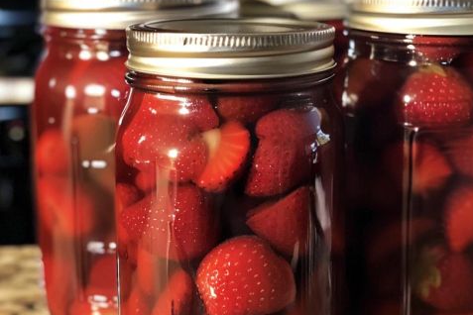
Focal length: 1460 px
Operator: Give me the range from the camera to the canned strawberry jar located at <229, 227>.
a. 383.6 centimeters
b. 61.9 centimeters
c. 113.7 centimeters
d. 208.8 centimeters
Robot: b.
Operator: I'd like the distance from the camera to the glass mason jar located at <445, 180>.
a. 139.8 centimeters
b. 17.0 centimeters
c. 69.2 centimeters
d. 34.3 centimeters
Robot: c.
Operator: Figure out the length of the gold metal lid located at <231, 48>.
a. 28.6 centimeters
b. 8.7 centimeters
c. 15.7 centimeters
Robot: b.
